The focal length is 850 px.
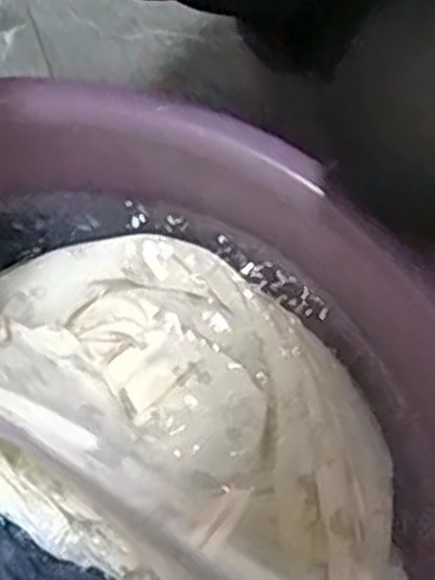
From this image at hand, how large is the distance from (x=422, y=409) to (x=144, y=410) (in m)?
0.169

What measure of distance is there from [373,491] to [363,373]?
7.1 cm

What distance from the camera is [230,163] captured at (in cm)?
48.1

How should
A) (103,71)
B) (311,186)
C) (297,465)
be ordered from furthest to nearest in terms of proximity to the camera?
(103,71)
(297,465)
(311,186)

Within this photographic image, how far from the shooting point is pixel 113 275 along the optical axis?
0.545 meters

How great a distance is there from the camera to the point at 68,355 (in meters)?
0.534

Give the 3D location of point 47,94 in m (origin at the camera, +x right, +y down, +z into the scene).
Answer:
(-0.094, -0.108, 0.479)

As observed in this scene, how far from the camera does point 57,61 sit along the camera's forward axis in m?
0.703

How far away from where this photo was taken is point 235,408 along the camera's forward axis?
0.528 metres

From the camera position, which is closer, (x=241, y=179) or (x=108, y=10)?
(x=241, y=179)

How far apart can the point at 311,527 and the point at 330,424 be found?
0.204 feet

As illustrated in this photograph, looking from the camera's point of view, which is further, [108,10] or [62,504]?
[108,10]

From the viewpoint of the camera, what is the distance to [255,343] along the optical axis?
20.99 inches

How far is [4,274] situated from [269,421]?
0.193 meters

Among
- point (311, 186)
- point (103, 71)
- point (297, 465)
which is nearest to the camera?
point (311, 186)

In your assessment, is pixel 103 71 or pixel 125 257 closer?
pixel 125 257

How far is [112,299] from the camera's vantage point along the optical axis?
0.539 meters

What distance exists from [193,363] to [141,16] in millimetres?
321

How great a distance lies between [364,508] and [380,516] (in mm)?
10

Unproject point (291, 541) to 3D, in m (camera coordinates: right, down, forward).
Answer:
(0.045, 0.151, 0.509)

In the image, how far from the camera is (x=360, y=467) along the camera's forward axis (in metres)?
0.510

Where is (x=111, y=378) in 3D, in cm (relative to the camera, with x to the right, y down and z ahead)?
(-6.7, 5.6, 54.6)

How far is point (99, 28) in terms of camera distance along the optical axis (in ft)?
2.314
